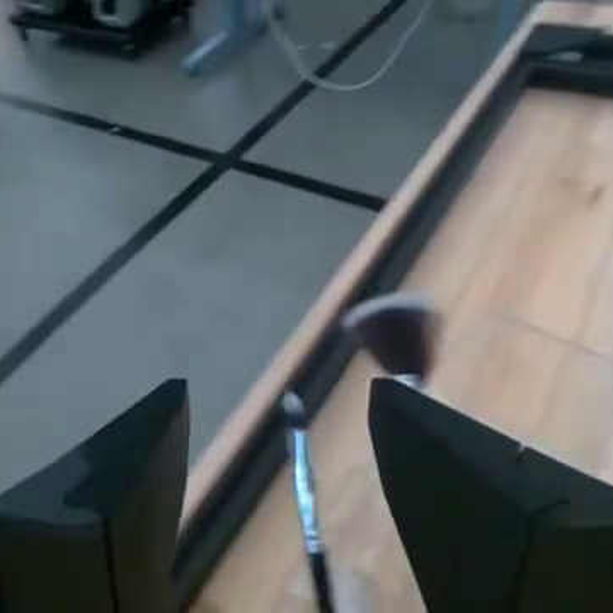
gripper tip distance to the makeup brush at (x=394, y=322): 10.8 cm
